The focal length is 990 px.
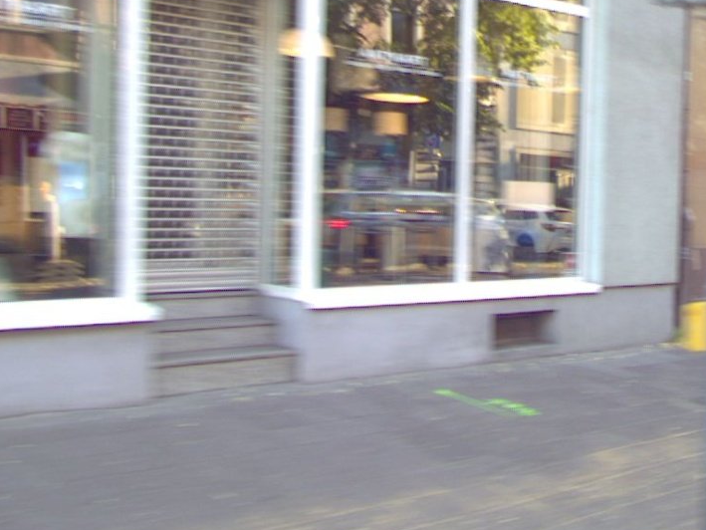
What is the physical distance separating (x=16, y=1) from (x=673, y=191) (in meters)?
5.68

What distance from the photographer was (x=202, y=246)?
313 inches

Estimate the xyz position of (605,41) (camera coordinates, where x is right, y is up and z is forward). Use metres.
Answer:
(2.14, 1.82, 8.12)

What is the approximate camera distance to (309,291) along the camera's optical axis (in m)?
6.84

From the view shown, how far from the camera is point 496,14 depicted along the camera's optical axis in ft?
33.6

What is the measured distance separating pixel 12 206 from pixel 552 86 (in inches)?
174

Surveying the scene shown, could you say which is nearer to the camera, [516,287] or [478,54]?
[516,287]

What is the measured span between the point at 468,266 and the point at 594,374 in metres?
1.23

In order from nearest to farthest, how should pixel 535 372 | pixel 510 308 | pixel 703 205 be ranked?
1. pixel 535 372
2. pixel 510 308
3. pixel 703 205

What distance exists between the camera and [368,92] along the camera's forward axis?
8226mm

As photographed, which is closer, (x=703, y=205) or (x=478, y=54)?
(x=478, y=54)

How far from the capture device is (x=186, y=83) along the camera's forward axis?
6817 mm

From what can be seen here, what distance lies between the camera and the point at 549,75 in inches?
320

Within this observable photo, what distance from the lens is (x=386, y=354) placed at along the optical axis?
700cm

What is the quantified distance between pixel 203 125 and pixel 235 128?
975 millimetres

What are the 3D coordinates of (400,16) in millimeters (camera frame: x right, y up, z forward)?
(568, 2797, 11475)

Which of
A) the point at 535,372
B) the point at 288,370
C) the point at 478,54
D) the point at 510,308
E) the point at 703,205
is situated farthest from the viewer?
the point at 703,205

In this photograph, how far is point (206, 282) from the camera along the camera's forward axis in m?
7.03

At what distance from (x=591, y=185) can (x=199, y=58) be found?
3496 mm

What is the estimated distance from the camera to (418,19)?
11.3 meters

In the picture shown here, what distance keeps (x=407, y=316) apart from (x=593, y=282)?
1.93 metres

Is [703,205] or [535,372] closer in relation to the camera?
[535,372]

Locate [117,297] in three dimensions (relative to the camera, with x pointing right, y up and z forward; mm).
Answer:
(-1345, -174, 5937)
